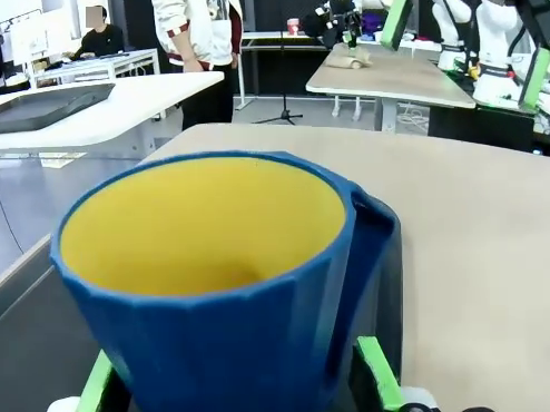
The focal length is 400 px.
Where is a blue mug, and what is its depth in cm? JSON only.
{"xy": [217, 323], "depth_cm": 7.7}
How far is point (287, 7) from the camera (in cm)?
346.8
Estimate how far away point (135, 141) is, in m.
0.917
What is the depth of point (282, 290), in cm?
7.8
